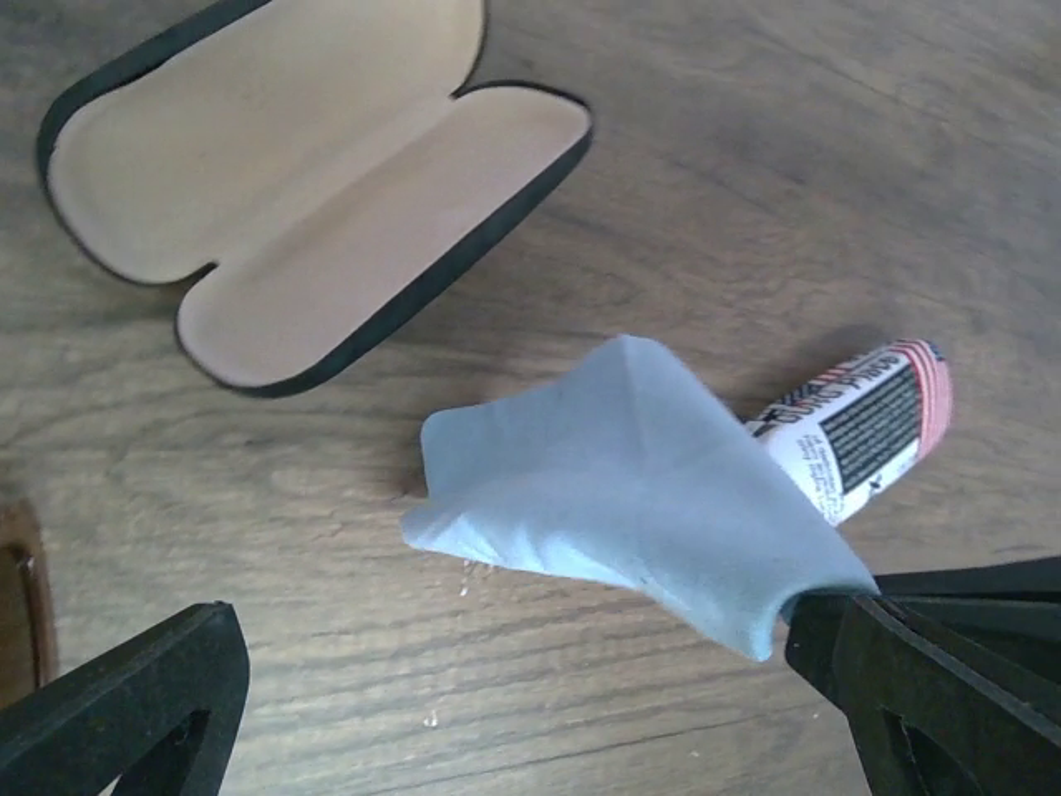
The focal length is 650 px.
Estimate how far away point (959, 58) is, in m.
0.445
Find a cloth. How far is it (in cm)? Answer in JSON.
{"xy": [622, 495], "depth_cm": 17.1}
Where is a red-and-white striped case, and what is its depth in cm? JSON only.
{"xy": [866, 422], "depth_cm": 30.6}
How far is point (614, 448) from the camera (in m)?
0.187
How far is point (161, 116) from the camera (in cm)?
17.3
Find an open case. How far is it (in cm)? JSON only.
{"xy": [315, 183], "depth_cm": 21.8}
